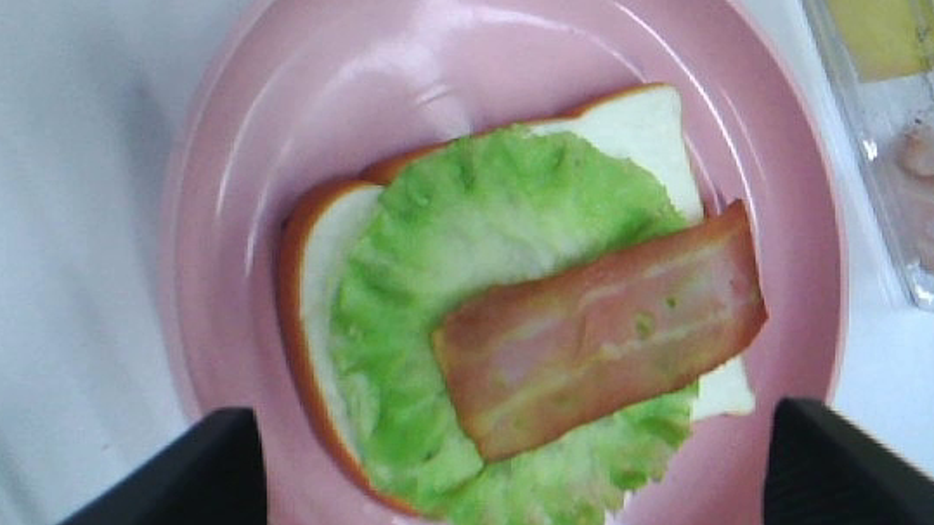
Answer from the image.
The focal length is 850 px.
<question>What gripper opening do I need for the bacon strip at (544,356)? In mm, please. Answer in a sentence.</question>
<answer>It's about 41 millimetres across.</answer>
<question>Please determine how far apart the bacon strip at (544,356) and the lettuce leaf at (506,207) are. In mm, please. Tell me briefly.</question>
<answer>Around 41 millimetres, point to point.</answer>
<question>Need depth of the sandwich at (518,307) from the camera. In mm, please. Answer in a sentence.</question>
<answer>The sandwich at (518,307) sits about 225 millimetres away.</answer>
